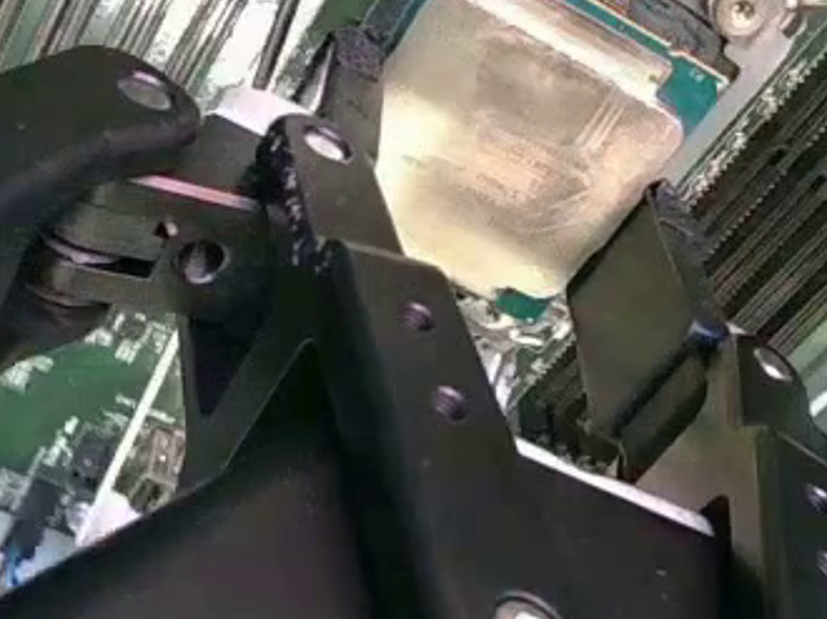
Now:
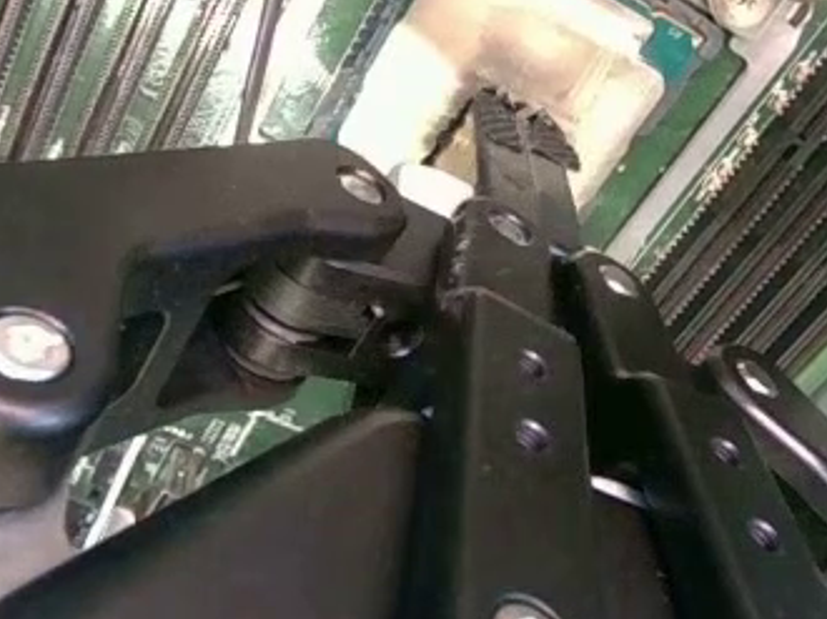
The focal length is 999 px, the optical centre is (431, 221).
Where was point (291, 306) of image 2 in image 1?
moved
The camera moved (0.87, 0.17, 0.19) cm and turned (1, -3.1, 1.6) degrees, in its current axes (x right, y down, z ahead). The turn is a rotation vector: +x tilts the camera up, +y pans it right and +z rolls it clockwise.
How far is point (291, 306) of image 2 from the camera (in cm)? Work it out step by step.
In image 1: it moved, so can't triangulate
Estimated depth ≈ 10.6 cm
